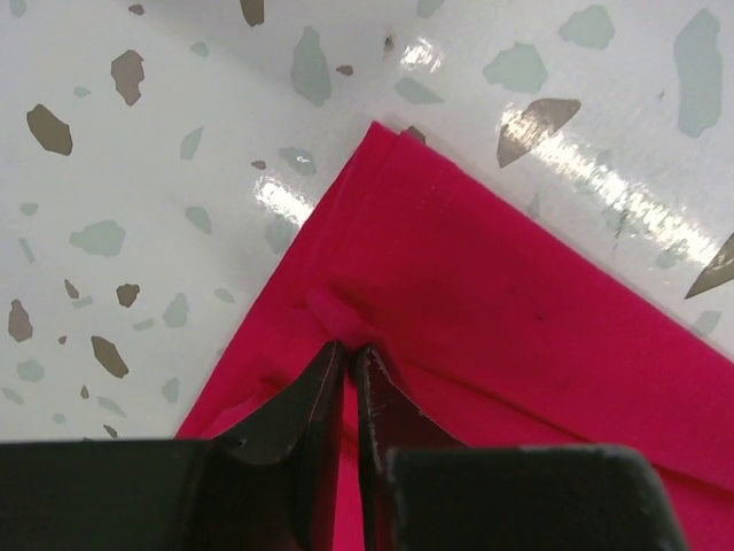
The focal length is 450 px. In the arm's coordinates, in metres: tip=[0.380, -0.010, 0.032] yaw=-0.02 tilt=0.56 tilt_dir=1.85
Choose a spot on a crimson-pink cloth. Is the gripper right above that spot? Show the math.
Crimson-pink cloth: at (518, 344)
Where the gripper would land: (357, 336)
Offset right in the image ~ 0.057 m
Offset up in the image ~ 0.000 m
Image right, in the arm's axes = (cos(yaw), sin(yaw)) = (cos(-0.02), sin(-0.02)) = (1.000, -0.020)
Image up, in the arm's axes = (-sin(yaw), cos(yaw)) = (0.020, 1.000)
Move = offset right * image right + offset up * image up = 0.057 * (1.000, -0.020) + 0.000 * (0.020, 1.000) = (0.057, -0.001) m
New position = tip + move = (0.380, -0.010) + (0.057, -0.001) = (0.437, -0.011) m
Distance to move = sqrt(0.057**2 + (-0.001)**2) = 0.057 m
Lined up (within 0.02 m)? 0.057 >= 0.02, so no
